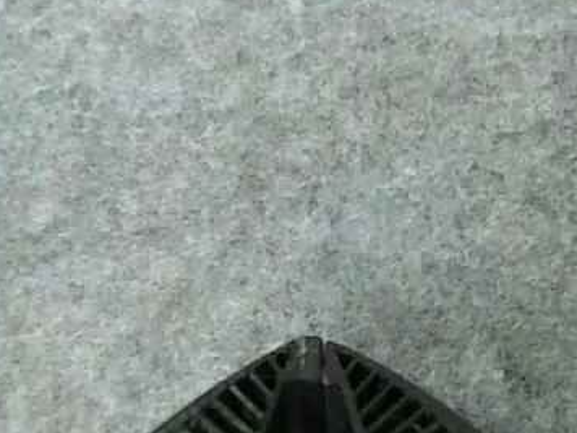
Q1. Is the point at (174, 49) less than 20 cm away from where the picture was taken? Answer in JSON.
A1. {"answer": true}

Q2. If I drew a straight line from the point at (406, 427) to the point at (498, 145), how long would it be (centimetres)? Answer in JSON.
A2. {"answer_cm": 5.6}

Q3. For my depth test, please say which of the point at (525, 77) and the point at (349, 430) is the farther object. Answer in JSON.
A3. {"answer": "point at (525, 77)"}

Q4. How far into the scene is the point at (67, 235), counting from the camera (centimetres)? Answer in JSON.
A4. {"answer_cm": 14.7}

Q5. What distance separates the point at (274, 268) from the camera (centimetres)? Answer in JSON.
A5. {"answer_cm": 13.7}

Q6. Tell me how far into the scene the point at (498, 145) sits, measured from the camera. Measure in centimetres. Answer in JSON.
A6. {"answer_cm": 13.0}

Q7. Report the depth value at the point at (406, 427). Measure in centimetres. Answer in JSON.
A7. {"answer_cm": 10.0}

